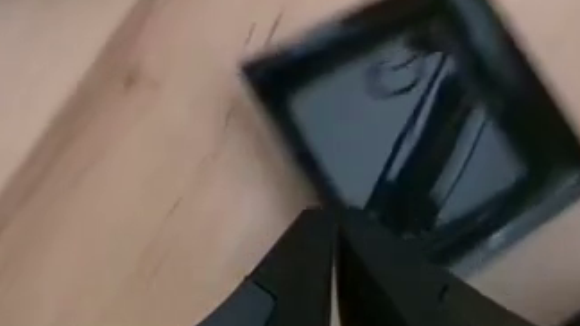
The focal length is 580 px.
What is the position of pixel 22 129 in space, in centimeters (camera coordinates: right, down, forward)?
(-6.0, -0.7, 12.8)

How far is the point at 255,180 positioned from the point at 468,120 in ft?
0.176

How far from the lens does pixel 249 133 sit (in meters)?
0.137

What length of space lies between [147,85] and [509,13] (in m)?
0.097

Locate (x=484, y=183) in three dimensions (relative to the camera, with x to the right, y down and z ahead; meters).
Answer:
(0.046, 0.005, 0.139)

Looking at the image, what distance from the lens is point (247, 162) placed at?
13.6cm

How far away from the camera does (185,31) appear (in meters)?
0.139

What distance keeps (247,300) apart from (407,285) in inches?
0.80

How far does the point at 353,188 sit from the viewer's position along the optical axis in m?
0.134

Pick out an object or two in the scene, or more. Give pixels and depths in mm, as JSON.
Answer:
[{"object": "square plate", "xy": [430, 131], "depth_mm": 140}]

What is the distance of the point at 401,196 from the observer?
0.445ft

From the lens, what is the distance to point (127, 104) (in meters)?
0.133

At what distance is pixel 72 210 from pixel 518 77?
0.356ft

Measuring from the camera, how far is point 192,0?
0.141 m

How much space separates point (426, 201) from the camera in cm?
13.6
